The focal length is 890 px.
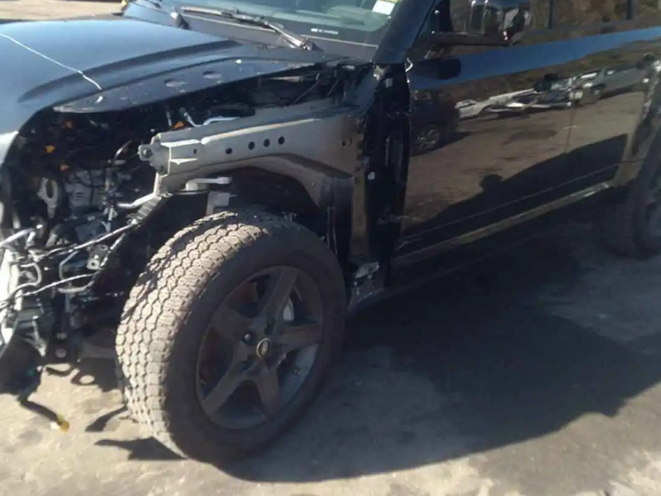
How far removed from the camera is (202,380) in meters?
3.24

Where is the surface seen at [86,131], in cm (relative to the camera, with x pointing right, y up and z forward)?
(-84, 40, 302)

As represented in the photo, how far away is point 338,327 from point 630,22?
2.59 meters

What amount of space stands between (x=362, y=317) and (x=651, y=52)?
2.22m

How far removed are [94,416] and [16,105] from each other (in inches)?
52.0

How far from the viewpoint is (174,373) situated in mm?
2939

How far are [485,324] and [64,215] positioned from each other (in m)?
2.35

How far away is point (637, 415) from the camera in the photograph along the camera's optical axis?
12.8 feet

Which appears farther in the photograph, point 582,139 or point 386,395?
point 582,139

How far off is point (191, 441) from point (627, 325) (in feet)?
8.69

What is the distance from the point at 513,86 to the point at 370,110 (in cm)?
89

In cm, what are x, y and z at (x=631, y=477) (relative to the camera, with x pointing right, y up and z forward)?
(114, -87, 347)

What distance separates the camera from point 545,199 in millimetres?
4607

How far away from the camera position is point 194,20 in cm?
397

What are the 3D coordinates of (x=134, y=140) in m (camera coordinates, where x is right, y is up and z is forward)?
(-0.69, 0.38, 3.07)

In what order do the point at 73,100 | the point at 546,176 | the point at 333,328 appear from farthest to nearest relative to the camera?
1. the point at 546,176
2. the point at 333,328
3. the point at 73,100

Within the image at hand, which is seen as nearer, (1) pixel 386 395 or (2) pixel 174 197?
(2) pixel 174 197

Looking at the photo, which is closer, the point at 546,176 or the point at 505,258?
the point at 546,176

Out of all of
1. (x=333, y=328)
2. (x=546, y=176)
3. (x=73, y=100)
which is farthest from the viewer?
(x=546, y=176)

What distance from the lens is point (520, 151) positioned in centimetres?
423

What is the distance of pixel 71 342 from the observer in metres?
3.00

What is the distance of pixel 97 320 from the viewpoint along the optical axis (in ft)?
10.2

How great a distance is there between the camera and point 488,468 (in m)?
3.43
